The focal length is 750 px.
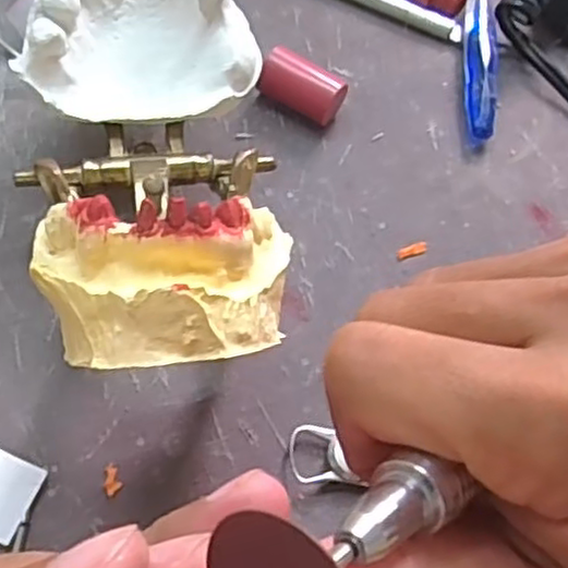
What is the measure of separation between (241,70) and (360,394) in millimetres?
128

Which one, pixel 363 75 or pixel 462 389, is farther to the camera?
pixel 363 75

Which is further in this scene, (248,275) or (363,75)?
(363,75)

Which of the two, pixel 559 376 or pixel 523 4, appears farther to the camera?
pixel 523 4

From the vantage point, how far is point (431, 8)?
0.988ft

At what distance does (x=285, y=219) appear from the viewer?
0.827ft

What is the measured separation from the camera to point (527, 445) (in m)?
0.118

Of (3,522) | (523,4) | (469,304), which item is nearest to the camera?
(469,304)

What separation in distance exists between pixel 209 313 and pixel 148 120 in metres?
0.094

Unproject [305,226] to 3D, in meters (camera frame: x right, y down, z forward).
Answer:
(0.007, -0.020, 0.252)

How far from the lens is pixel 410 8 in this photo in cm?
30.0

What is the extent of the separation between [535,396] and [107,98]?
0.156 meters

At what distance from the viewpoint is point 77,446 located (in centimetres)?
20.6

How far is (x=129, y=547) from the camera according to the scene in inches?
4.03

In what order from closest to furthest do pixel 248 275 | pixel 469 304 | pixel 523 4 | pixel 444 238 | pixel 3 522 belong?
pixel 469 304 < pixel 248 275 < pixel 3 522 < pixel 444 238 < pixel 523 4

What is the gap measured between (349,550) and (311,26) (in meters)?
0.235

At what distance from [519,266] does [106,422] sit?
4.75 inches

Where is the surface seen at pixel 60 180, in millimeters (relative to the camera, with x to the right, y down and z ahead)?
(-64, -30, 210)

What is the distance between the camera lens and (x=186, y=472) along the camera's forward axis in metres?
0.208

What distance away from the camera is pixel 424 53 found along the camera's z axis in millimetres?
300

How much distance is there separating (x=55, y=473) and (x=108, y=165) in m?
0.089

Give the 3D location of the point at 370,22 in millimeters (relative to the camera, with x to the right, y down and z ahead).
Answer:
(35, -107, 304)

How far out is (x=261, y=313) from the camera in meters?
0.167
